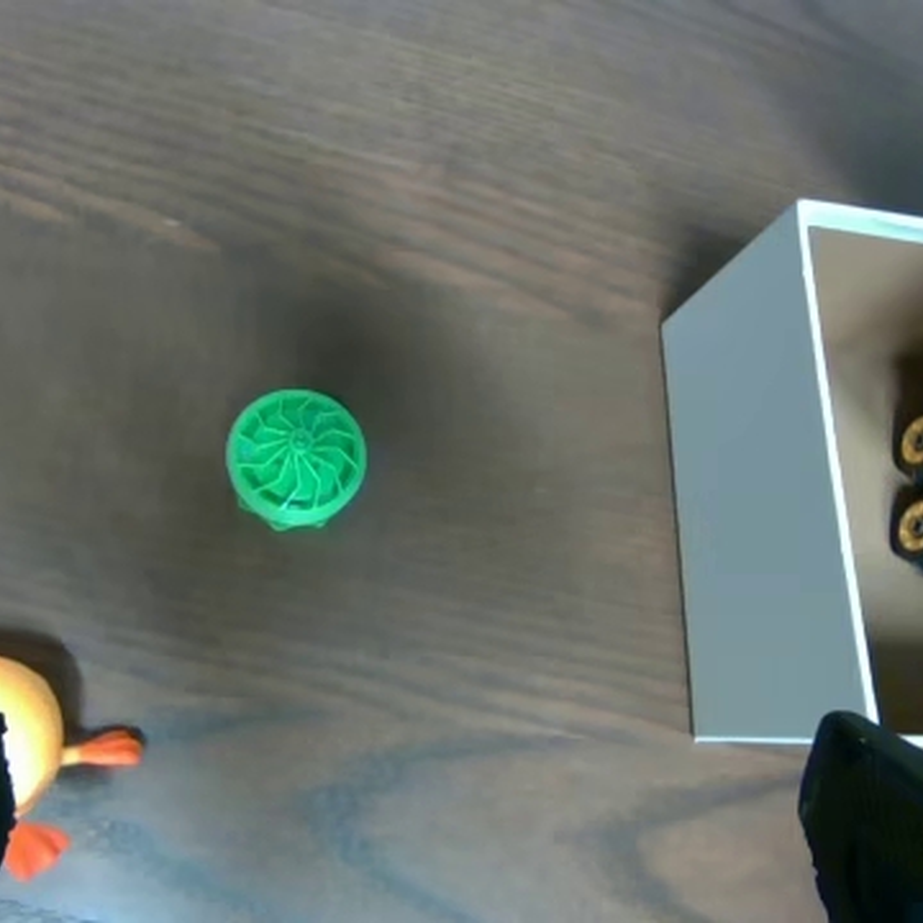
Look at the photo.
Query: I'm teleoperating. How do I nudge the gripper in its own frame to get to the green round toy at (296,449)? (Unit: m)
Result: 0.037 metres left, 0.058 metres down, 0.205 metres forward.
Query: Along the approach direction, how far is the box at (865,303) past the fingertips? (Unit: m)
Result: 0.269 metres.
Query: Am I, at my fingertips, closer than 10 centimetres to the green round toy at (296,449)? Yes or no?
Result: No.
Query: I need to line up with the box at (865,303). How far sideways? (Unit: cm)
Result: 19.5 centimetres right.
